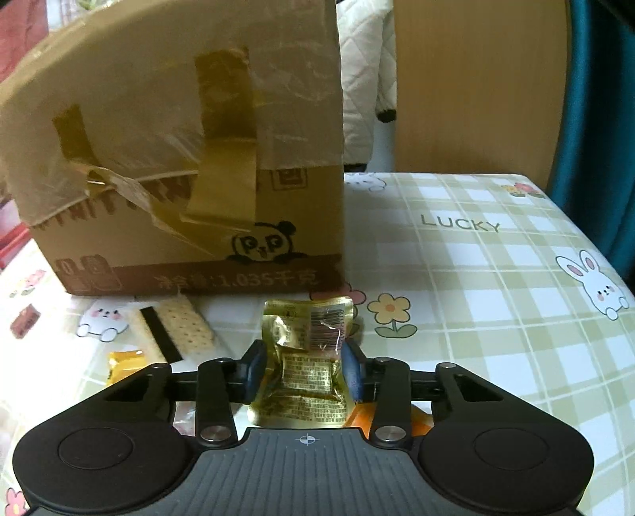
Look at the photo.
quick q: pixel (452, 119) farther from cam than pixel (159, 125)?
Answer: Yes.
Can you tell how far the gold snack pouch at (308, 361) is from the camera?
Answer: About 13.2 cm.
Quick one: depth of pixel (176, 186)?
Answer: About 17.6 cm.
pixel (562, 285) vs pixel (365, 211), which is further away
Answer: Pixel (365, 211).
How far away does pixel (118, 375) sit from the point where this was shot?
Answer: About 18.0 cm.
What's the 3D distance the gold snack pouch at (308, 361) to pixel (365, 211)?
Answer: About 24.5 cm.
